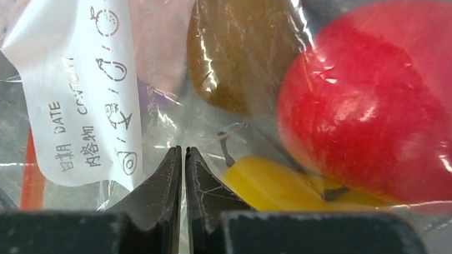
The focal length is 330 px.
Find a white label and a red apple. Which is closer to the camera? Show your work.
White label: pixel (68, 42), depth ≈ 12.5 cm
Red apple: pixel (365, 107), depth ≈ 9.6 cm
Comparison: 9.6 < 12.5
Closer: red apple
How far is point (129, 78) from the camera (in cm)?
12.8
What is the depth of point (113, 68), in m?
0.125
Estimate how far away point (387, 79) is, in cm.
9.4
